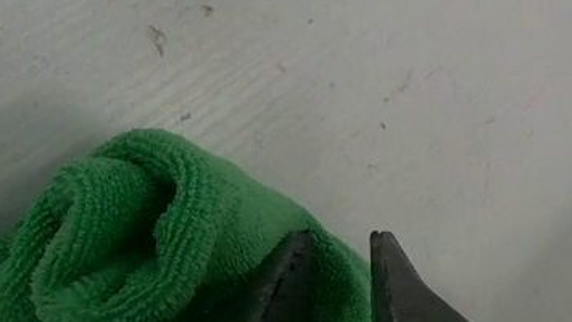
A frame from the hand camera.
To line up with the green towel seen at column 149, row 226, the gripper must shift left.
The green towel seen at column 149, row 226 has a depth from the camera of 5 inches.
